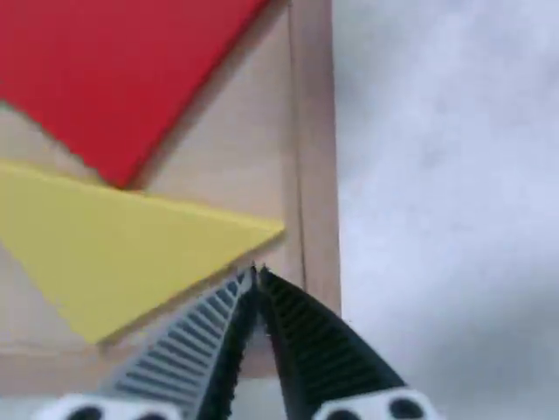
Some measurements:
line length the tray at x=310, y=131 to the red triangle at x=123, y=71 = 6 centimeters
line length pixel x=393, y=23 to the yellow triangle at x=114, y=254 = 10 centimeters
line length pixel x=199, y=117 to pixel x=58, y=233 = 6 centimeters
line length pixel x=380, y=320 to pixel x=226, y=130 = 8 centimeters
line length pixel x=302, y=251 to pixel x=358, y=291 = 2 centimeters
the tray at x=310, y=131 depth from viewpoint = 12 centimeters
